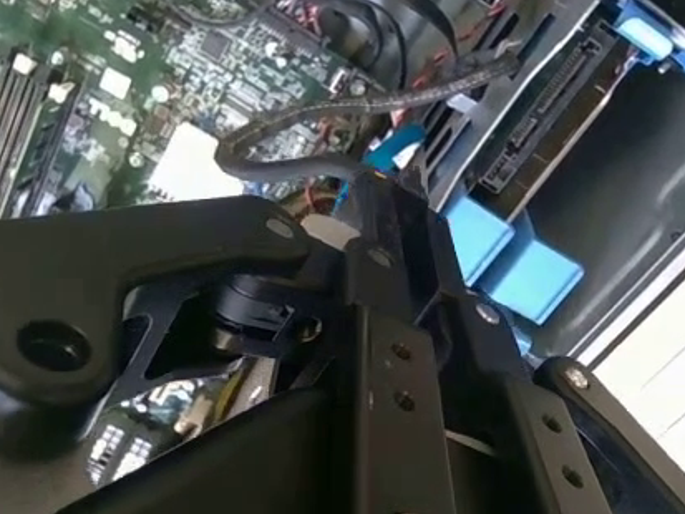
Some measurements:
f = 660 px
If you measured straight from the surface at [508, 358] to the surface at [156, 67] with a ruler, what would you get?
The surface at [508, 358] and the surface at [156, 67] sit about 11.1 inches from each other.
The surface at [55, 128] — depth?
In this image, the depth of the surface at [55, 128] is roughly 13.8 inches.
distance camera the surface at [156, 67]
Seen from the camera, the surface at [156, 67] lies at a depth of 13.3 inches.
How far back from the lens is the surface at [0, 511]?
By my estimate, the surface at [0, 511] is 2.6 inches from the camera.
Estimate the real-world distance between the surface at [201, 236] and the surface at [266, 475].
A string stretched from the surface at [201, 236] to the surface at [266, 475] would measure 1.5 inches.
